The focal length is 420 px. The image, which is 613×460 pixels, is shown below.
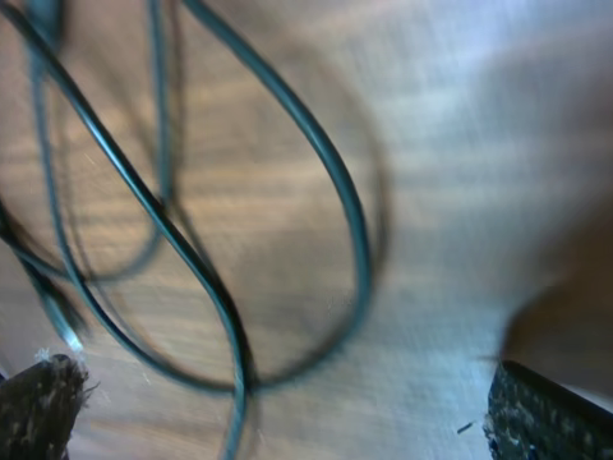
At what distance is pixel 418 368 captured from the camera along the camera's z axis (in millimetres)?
115

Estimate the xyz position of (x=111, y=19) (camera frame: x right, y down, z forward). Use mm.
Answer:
(-65, -70, 134)

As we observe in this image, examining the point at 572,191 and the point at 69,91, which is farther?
the point at 69,91

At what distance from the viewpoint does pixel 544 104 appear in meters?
0.084

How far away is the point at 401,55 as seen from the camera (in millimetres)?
95

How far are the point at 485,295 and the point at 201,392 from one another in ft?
0.391

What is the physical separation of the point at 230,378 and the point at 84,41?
13.4cm

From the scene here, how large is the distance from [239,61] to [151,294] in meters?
0.099

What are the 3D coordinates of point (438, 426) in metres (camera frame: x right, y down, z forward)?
(0.037, 0.055, 0.117)

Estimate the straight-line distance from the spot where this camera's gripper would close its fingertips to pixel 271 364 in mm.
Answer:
50

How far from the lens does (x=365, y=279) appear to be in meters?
0.115

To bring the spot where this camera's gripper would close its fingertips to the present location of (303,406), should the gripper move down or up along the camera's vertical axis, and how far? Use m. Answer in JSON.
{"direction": "down", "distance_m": 0.026}

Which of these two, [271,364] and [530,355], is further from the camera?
[271,364]

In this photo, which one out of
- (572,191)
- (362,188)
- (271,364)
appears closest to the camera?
(572,191)

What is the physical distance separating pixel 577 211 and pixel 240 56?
0.091 meters

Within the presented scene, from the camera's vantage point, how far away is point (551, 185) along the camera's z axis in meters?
0.088

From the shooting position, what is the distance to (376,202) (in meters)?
0.107

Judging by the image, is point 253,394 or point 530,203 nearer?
point 530,203

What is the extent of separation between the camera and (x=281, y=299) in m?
0.132

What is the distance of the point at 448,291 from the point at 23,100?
0.607 ft

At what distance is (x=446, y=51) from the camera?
9.0 cm

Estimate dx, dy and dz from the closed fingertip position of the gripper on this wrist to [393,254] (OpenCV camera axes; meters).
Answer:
(0.026, -0.028, 0.014)

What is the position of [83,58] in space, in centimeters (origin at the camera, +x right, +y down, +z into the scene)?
(-8.1, -6.2, 14.6)

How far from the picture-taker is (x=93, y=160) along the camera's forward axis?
0.159 metres

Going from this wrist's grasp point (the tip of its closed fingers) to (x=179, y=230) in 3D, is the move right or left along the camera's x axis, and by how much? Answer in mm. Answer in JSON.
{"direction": "left", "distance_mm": 42}

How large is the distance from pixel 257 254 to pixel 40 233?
13.0 centimetres

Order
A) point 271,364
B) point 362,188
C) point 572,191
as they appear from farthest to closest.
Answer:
point 271,364
point 362,188
point 572,191
